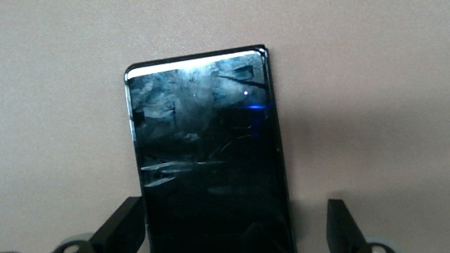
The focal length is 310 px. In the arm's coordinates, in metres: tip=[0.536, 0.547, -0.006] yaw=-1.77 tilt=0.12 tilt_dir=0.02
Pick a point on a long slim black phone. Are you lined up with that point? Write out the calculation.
Long slim black phone: pixel (210, 165)
Where the gripper would land: (238, 206)
Error right in the image ~ -0.012 m
Error up in the image ~ 0.025 m
Image right, in the arm's axes = (cos(yaw), sin(yaw)) = (cos(-1.77), sin(-1.77)) = (-0.198, -0.980)
Image up, in the arm's axes = (-sin(yaw), cos(yaw)) = (0.980, -0.198)
Move = error right * image right + error up * image up = -0.012 * (-0.198, -0.980) + 0.025 * (0.980, -0.198) = (0.027, 0.007) m
Target = tip + move = (0.536, 0.547) + (0.027, 0.007) = (0.563, 0.554) m
Length of the move = sqrt(0.027**2 + 0.007**2) = 0.028 m
Lined up (within 0.02 m)? 0.028 >= 0.02, so no
